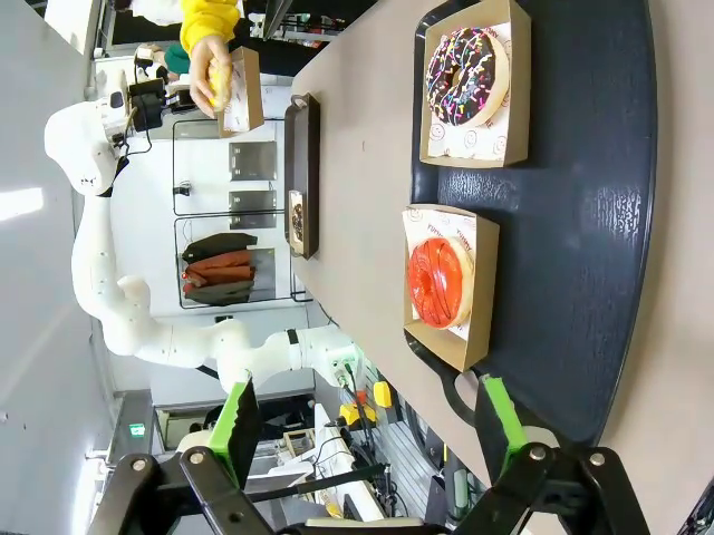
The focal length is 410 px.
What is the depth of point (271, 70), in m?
2.525
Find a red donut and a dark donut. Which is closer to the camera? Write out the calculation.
Red donut: at (440, 272), depth ≈ 38.1 cm
Dark donut: at (466, 52), depth ≈ 29.7 cm
Compare the depths: 29.7 < 38.1
Closer to the camera: dark donut
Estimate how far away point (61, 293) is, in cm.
279.0
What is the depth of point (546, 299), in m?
0.299
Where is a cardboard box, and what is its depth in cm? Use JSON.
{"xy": [484, 19], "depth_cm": 28.3}
